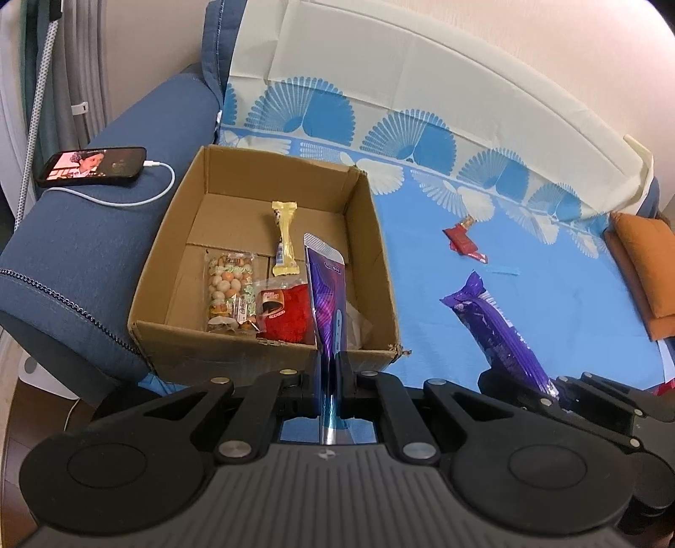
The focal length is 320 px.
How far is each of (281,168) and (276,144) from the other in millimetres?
253

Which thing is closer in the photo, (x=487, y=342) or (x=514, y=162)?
(x=487, y=342)

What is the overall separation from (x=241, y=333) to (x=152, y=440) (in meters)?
0.320

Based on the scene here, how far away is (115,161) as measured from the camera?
1.046 ft

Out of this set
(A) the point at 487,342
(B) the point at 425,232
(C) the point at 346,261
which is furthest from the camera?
(B) the point at 425,232

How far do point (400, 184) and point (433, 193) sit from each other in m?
0.092

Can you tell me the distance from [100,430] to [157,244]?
308 mm

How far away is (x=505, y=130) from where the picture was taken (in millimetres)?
710

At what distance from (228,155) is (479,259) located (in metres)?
0.552

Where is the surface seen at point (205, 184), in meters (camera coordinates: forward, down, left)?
(0.500, -0.171, 0.217)

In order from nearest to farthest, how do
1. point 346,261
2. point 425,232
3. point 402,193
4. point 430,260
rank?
point 346,261 → point 430,260 → point 425,232 → point 402,193

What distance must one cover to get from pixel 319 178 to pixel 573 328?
0.678 metres

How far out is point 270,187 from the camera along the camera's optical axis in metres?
0.524

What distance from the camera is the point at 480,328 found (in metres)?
0.181

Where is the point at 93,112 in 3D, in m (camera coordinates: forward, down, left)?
(0.653, -0.524, 0.732)

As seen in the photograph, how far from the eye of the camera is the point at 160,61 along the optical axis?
673mm

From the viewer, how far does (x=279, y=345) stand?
281 millimetres

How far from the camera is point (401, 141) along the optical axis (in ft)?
2.421

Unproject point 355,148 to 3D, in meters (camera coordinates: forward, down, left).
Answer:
(0.745, -0.340, -0.065)

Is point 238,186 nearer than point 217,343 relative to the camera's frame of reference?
No

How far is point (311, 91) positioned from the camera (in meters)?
0.636

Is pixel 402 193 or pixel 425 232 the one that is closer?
pixel 425 232

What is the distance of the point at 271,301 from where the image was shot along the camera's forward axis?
0.404 meters
